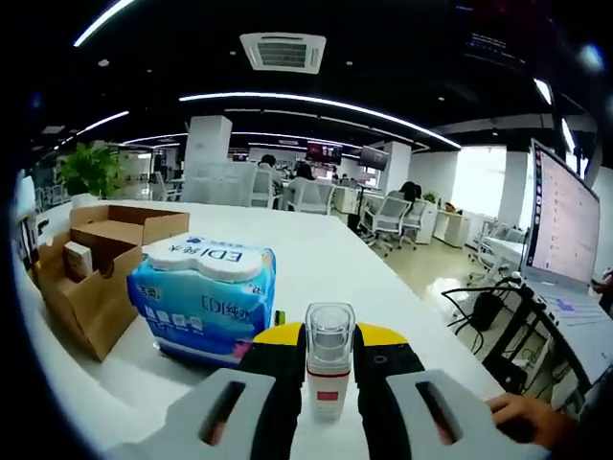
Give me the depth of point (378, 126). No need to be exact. About 15 feet
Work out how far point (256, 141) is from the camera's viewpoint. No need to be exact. About 15 feet
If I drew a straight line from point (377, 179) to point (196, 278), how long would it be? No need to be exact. About 12 feet
